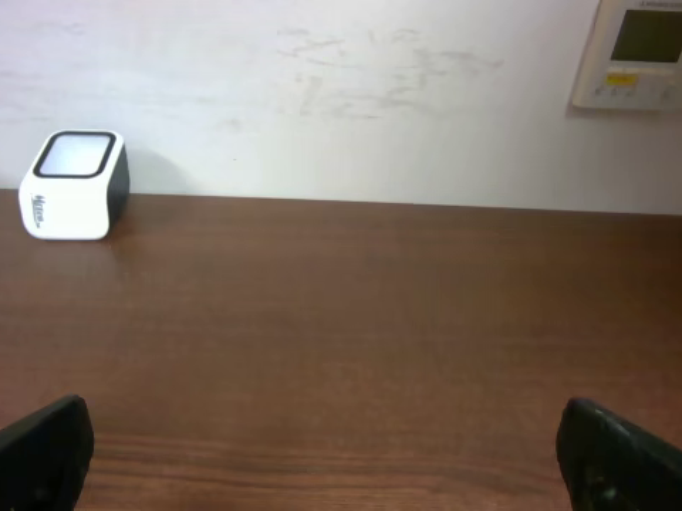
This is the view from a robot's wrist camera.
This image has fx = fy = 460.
Q: Please compute the straight-line distance between pixel 571,347 and the white wall panel at 657,53. No need to be exact. Reply in plain English.
A: Straight line: 16 inches.
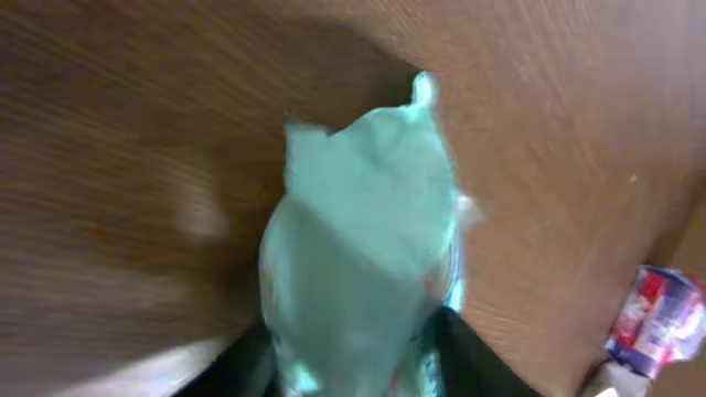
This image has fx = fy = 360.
Q: Please compute the straight-line distance between pixel 536,165 and the packet at 364,243. No need to be exact. Reply in plain English.
A: Straight line: 5 inches.
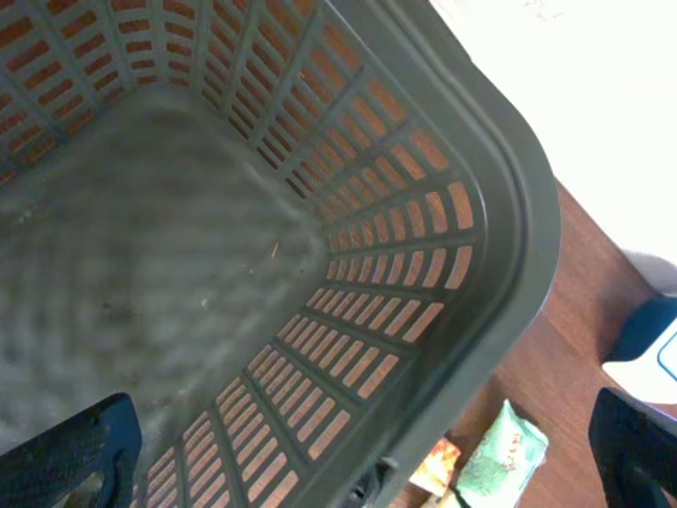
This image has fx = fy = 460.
Q: Please compute the straight-line distance between pixel 350,232 and the grey basket at 381,254. No need to be exact. Reply in plain English.
A: Straight line: 2 inches.
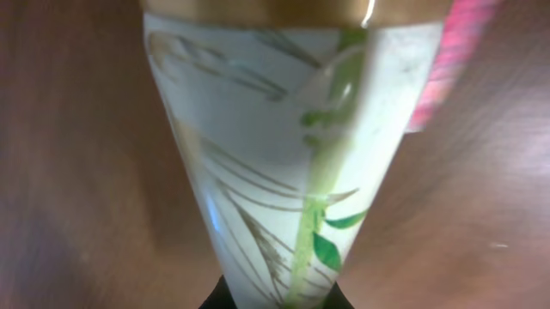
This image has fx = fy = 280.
Q: Please compute the straight-line distance between pixel 273,105 and pixel 391,259. No need to be exact. Reply in plain English.
A: Straight line: 6 inches.
